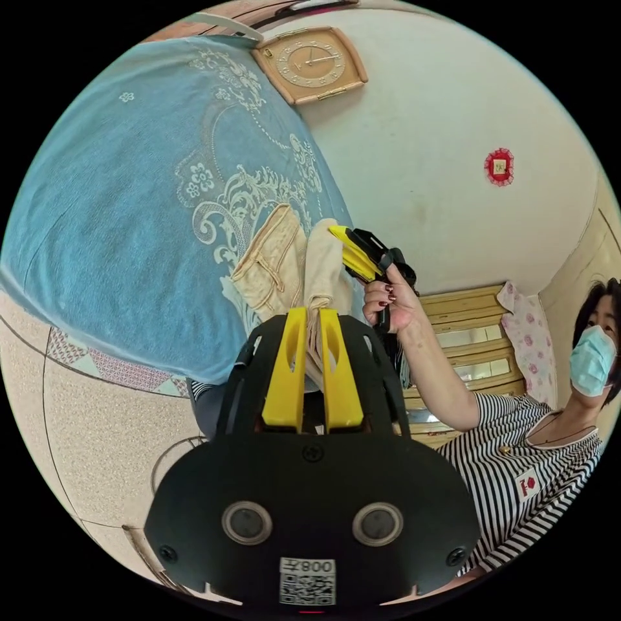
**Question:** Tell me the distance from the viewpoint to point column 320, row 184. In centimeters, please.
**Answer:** 75.5 cm

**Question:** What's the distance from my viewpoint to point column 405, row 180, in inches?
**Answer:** 38.6 in

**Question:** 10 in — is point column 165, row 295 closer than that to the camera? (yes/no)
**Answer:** yes

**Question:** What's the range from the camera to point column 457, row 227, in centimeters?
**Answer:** 124.3 cm

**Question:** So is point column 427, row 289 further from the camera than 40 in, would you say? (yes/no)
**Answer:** yes

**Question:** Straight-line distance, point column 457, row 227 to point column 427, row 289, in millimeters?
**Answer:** 1111 mm

